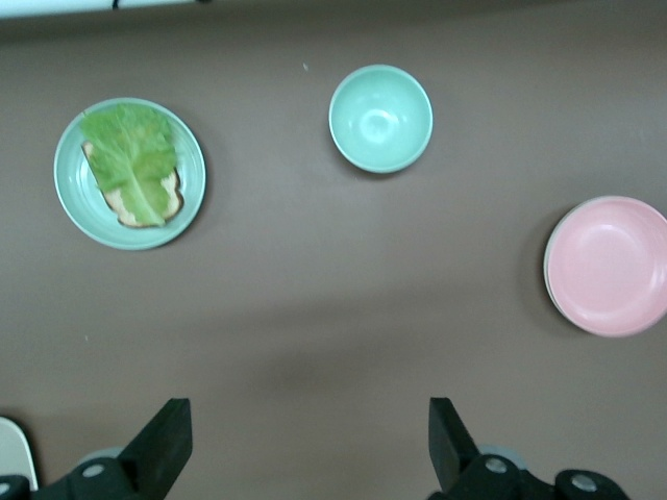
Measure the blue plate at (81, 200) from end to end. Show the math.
Actual span ≈ 20.4 cm
Opposite edges: (130, 98), (130, 249)
Span in the image = 249 - 98 = 151 px
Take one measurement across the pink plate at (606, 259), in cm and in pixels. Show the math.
Actual span ≈ 20.1 cm
Opposite edges: (605, 197), (605, 335)
Span in the image = 335 - 197 = 138 px
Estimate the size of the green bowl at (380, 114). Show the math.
Actual span ≈ 14.0 cm
Opposite edges: (380, 65), (380, 172)
Span in the image = 172 - 65 = 107 px
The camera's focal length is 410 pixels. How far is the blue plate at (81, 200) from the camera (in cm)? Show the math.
Depth = focal length × actual span / span in the image = 410 × 20.4 / 151 = 55.4 cm
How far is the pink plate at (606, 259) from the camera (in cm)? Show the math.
Depth = focal length × actual span / span in the image = 410 × 20.1 / 138 = 59.7 cm
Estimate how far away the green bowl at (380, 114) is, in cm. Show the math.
Depth = focal length × actual span / span in the image = 410 × 14.0 / 107 = 53.6 cm
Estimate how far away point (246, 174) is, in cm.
56.8
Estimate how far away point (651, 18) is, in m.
0.574
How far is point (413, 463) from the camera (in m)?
0.604
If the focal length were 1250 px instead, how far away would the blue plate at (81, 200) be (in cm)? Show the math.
Depth = focal length × actual span / span in the image = 1250 × 20.4 / 151 = 168.9 cm
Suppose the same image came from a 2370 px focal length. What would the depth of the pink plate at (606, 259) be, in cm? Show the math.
Depth = focal length × actual span / span in the image = 2370 × 20.1 / 138 = 345.2 cm
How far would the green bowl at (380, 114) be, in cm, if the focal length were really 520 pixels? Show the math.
Depth = focal length × actual span / span in the image = 520 × 14.0 / 107 = 68.0 cm
